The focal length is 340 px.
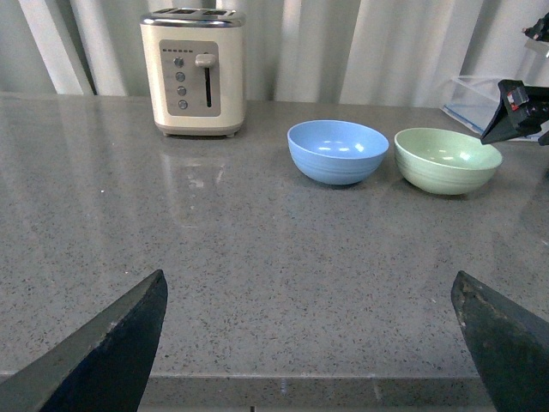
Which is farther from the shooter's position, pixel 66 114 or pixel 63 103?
pixel 63 103

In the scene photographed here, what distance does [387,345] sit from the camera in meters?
0.25

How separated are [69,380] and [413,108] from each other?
34.38 inches

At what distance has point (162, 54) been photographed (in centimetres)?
49.2

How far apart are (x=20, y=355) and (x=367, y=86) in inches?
30.53

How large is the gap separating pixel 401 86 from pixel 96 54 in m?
0.68

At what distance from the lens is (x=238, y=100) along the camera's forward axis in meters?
0.55

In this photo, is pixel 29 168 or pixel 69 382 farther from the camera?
pixel 29 168

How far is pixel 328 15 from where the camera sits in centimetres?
70.0

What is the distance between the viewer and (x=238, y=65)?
52.2 cm

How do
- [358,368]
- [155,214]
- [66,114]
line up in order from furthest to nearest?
[66,114] > [155,214] > [358,368]

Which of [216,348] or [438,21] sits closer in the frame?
[216,348]

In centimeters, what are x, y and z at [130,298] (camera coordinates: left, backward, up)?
(3.5, -8.4, -2.1)

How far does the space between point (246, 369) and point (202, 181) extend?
27.9 centimetres

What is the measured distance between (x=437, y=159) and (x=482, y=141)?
62mm

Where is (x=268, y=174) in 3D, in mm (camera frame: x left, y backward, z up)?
(7, -479, 51)

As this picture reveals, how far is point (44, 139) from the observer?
0.57 m

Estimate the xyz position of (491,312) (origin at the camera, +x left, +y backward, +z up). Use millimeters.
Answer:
(-54, -84, -25)

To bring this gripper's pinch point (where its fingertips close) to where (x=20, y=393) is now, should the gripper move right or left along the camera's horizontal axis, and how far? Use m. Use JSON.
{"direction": "left", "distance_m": 0.052}

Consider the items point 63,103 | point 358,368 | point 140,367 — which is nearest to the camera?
point 140,367

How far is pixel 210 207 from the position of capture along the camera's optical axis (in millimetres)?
403

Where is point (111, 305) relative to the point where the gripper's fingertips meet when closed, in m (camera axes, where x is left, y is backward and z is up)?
(0.048, 0.020, -0.001)

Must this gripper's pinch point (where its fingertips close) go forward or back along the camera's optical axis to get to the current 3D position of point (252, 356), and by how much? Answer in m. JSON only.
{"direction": "forward", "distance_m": 0.138}

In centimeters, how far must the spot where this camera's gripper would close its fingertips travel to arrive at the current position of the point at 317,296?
19.6

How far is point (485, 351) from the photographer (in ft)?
0.28

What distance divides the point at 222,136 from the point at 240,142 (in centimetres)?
4.1

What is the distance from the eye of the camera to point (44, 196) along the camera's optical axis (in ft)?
1.36
